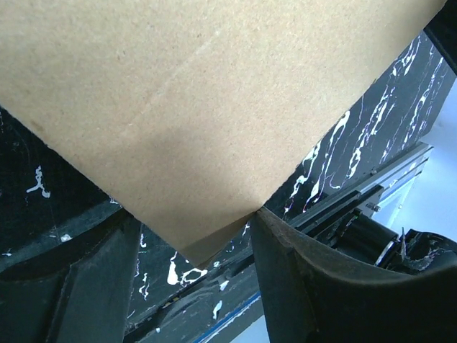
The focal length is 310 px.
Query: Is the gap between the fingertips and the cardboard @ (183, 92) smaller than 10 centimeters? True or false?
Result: True
